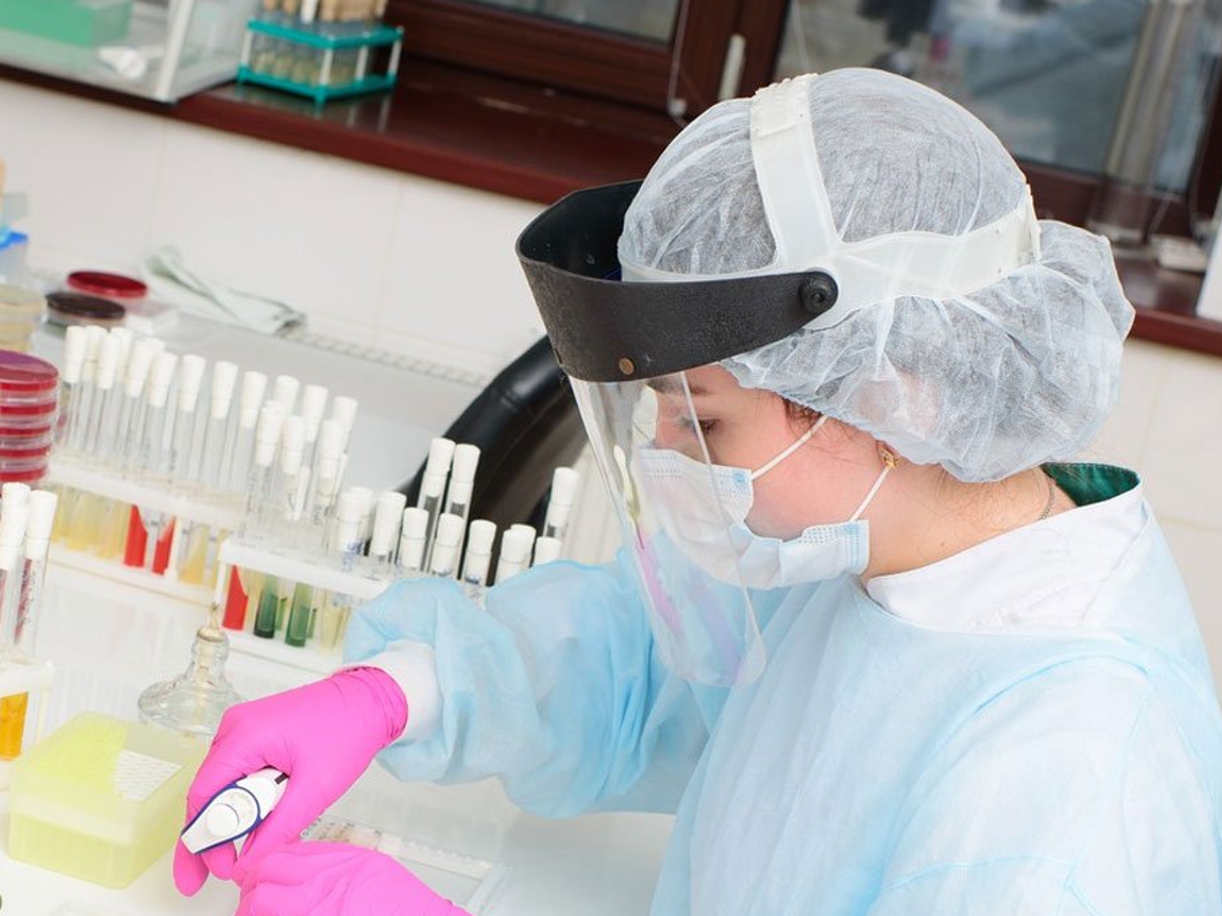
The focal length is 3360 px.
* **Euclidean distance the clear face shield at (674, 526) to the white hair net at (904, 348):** 0.17 m
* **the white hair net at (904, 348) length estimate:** 0.25 m
